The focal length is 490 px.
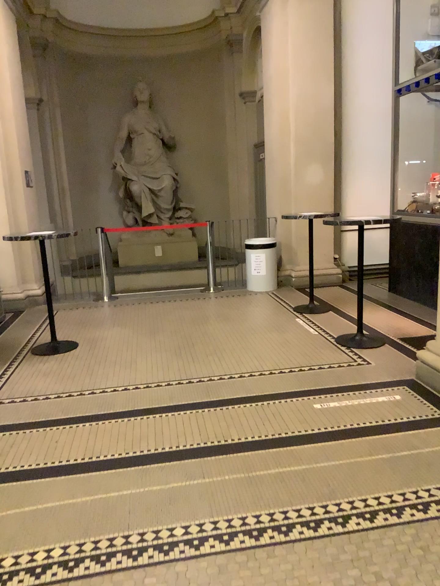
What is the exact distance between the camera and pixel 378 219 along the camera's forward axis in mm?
4215

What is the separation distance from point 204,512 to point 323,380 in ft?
5.50

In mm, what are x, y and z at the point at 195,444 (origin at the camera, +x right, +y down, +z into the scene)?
(-137, 892, 2752)

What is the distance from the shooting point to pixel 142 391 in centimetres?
355

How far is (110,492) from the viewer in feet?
7.72

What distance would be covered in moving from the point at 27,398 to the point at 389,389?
8.39 ft

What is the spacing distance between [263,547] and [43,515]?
101 centimetres

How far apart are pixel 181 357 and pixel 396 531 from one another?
249 centimetres

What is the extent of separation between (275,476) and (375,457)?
55 centimetres

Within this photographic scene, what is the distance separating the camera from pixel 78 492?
237 cm

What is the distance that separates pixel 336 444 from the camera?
269 centimetres

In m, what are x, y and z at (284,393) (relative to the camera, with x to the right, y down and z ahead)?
(0.45, 0.75, 3.38)

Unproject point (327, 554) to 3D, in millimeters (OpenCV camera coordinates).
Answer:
(421, 1036, 1883)

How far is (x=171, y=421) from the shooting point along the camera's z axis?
3.05 m

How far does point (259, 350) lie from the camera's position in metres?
4.29

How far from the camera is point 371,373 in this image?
12.0 feet

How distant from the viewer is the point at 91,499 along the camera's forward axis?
2.31m
